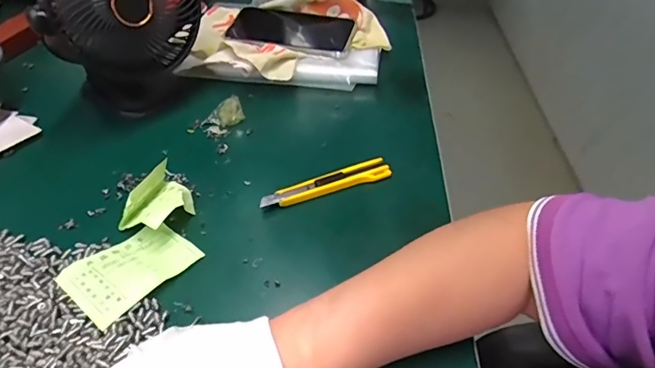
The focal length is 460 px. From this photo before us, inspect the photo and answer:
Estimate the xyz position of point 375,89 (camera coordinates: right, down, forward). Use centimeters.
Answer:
(5.9, -11.8, 57.1)

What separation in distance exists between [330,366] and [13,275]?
26.1cm

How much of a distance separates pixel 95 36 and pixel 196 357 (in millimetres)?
361

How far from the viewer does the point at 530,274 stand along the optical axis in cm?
30.8

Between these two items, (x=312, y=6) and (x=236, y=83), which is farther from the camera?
(x=312, y=6)

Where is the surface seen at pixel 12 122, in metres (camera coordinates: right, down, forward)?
(-0.339, -0.067, 0.493)

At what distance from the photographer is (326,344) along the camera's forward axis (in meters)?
0.258

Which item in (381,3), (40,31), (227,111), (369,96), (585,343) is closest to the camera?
(585,343)

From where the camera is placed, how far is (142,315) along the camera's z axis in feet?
1.097

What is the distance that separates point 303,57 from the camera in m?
0.569

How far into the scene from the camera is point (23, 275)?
13.83 inches

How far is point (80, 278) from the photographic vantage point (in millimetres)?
346

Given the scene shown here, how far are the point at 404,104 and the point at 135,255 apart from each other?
35.2cm

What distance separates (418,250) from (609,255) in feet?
0.380

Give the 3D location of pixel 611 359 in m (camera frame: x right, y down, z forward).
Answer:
(0.175, 0.108, 0.282)

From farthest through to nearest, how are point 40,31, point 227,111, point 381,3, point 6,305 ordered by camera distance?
point 381,3
point 227,111
point 40,31
point 6,305

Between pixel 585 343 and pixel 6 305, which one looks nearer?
pixel 585 343

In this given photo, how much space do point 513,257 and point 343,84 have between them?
1.002 feet

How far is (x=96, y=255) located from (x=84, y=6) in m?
0.250

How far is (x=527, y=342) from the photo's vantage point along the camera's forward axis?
47.0cm

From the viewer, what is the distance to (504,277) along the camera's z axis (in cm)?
31.1

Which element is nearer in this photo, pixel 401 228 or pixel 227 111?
pixel 401 228

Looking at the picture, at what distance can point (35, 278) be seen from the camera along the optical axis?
0.351 m
